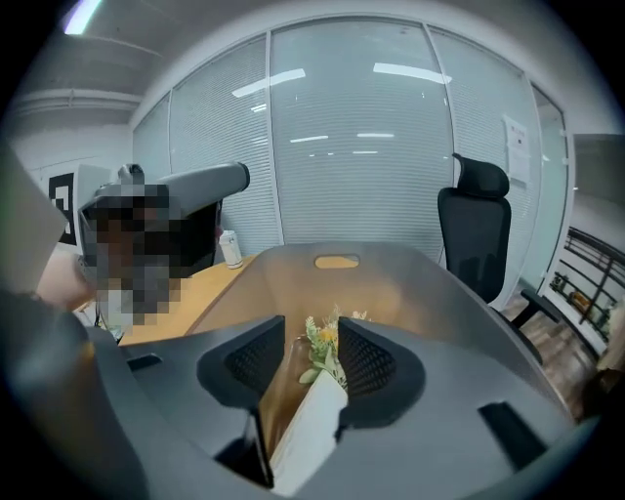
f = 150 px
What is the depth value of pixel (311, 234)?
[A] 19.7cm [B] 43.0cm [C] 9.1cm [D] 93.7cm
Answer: D
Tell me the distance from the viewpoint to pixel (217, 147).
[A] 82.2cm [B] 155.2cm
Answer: A
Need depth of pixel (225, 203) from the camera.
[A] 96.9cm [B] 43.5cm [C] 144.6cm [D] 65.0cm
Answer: A
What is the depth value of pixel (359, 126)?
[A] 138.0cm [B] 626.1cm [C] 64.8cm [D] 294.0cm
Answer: C
